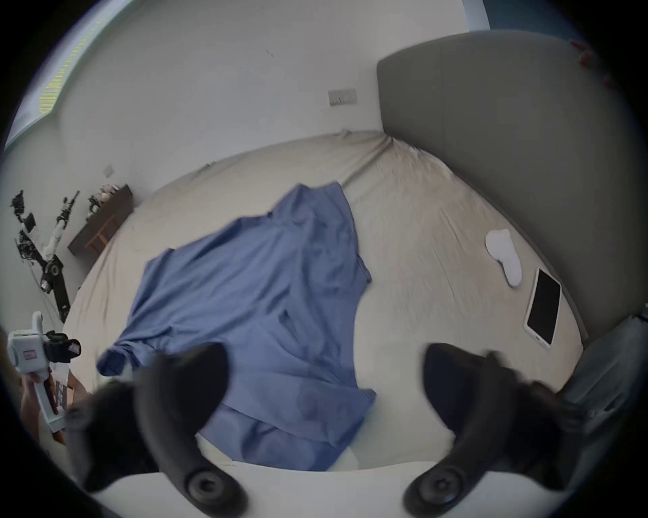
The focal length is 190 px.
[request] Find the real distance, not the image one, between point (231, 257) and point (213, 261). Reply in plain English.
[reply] Between point (231, 257) and point (213, 261), the distance is 5.1 cm.
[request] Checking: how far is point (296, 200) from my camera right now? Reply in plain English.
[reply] Looking through the camera, point (296, 200) is about 49.2 cm away.
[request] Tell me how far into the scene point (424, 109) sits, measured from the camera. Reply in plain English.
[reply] The distance between the lens and point (424, 109) is 53.7 cm.
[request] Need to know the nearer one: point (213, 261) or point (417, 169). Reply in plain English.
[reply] Between point (213, 261) and point (417, 169), the one that comes first in depth is point (213, 261).
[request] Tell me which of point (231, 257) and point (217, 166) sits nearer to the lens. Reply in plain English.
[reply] In the comparison between point (231, 257) and point (217, 166), the closer to the camera is point (231, 257).
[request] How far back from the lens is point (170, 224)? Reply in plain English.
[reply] Measured from the camera, point (170, 224) is 60.3 cm away.
